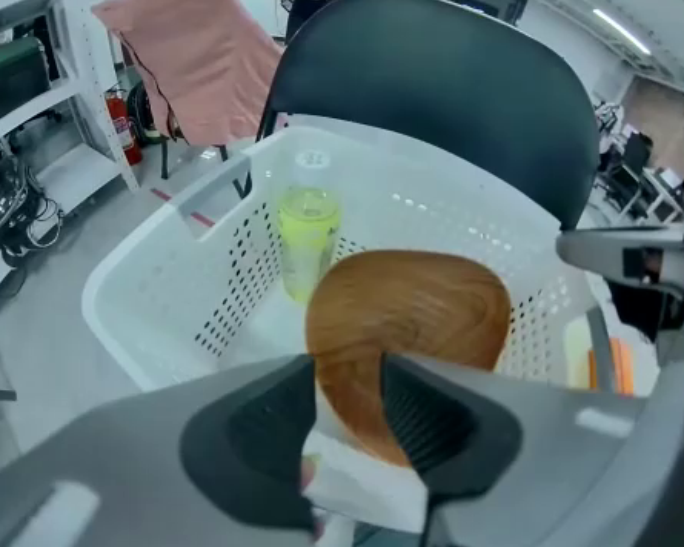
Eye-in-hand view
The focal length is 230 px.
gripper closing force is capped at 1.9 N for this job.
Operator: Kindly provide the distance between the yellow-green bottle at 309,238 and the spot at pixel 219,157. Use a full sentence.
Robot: A string stretched from the yellow-green bottle at 309,238 to the spot at pixel 219,157 would measure 128.9 cm.
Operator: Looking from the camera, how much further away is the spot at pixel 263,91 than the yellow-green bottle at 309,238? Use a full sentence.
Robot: The difference in camera distance, the spot at pixel 263,91 minus the yellow-green bottle at 309,238, is 44.6 cm.
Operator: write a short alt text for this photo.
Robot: a robot gripper's view over a basket of objects in an indoor workspace.
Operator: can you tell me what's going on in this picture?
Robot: a gripper reaches over a basket that has a brown wood-grain item and a see-through yellowish container in it, with a dark chair back behind and shelves off to the left.
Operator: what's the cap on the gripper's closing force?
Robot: 1.9 N
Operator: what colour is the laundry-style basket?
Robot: the basket is white.
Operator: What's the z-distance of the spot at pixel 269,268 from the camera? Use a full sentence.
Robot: The z-distance from the camera to the spot at pixel 269,268 is 29.9 cm.
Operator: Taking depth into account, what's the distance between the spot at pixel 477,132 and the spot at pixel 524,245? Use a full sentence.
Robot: The vector from the spot at pixel 477,132 to the spot at pixel 524,245 has a length of 14.0 cm.
